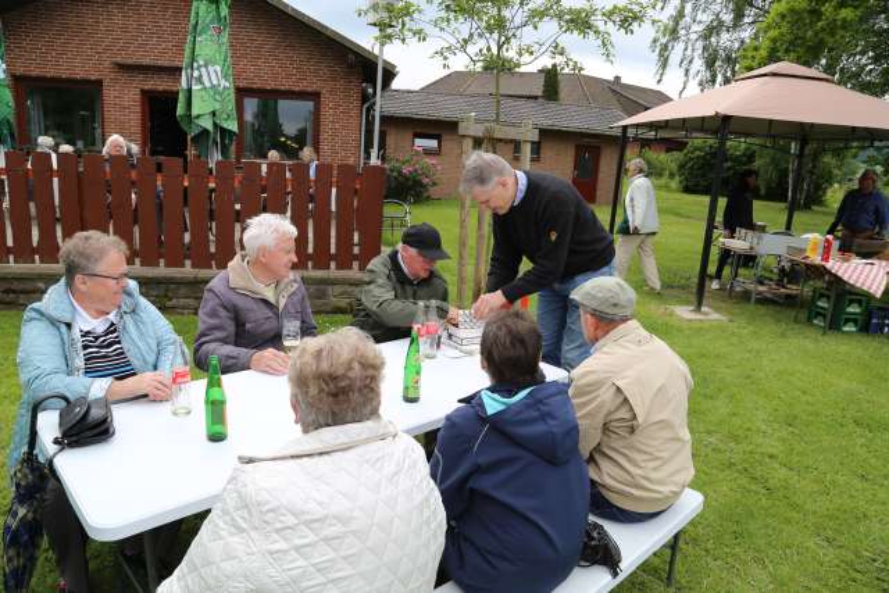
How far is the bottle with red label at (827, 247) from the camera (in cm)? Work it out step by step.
Endpoints: (829, 234), (824, 263)
True size ≈ 33.1 cm
Apparent size = √((829 − 824)² + (263 − 234)²) = 29 px
Focal length ≈ 630 px
Depth = focal length × true size / apparent size = 630 × 33.1 / 29 = 719.1 cm
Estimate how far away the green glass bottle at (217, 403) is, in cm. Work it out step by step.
Endpoints: (213, 355), (216, 442)
True size ≈ 29.8 cm
Apparent size = √((216 − 213)² + (442 − 355)²) = 87 px
Depth = focal length × true size / apparent size = 630 × 29.8 / 87 = 215.8 cm
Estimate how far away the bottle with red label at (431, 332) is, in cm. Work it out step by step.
Endpoints: (431, 300), (431, 358)
True size ≈ 29.5 cm
Apparent size = 358 − 300 = 58 px
Depth = focal length × true size / apparent size = 630 × 29.5 / 58 = 320.4 cm
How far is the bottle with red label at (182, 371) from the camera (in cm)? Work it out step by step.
Endpoints: (179, 336), (179, 416)
True size ≈ 29.4 cm
Apparent size = 416 − 336 = 80 px
Depth = focal length × true size / apparent size = 630 × 29.4 / 80 = 231.5 cm
